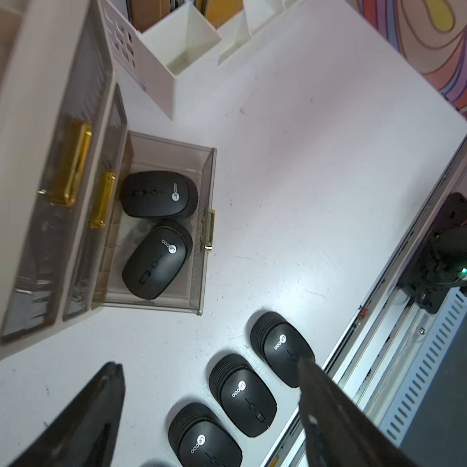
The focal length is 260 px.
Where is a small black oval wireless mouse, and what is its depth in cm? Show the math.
Location: (281, 346)
Edge pixels: (267, 362), (299, 333)
Apparent span = sqrt((299 - 267)^2 + (362 - 333)^2) = 43 px
Actual span ≈ 5.7 cm
Depth = focal length * actual span / apparent span = 260 * 5.7 / 43 = 34.5 cm
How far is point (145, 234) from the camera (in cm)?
35.5
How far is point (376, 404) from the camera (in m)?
0.372
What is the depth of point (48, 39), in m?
0.120
